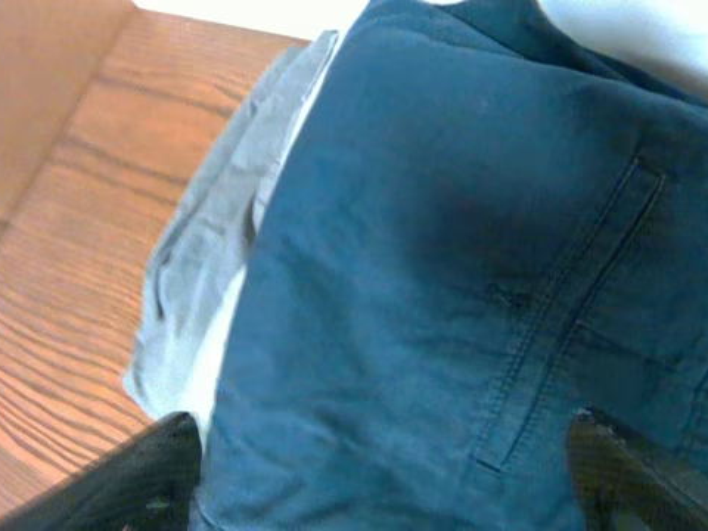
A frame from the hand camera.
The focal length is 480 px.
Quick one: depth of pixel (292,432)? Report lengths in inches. Looks like 8.6 inches.
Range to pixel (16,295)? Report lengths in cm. I'd say 37.8 centimetres.
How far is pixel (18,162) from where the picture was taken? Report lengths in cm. I'd say 39.5 centimetres.
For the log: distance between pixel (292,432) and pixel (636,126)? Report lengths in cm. ~19.4 centimetres
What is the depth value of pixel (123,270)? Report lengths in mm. Around 355 millimetres.
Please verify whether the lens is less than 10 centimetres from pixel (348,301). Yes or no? No.
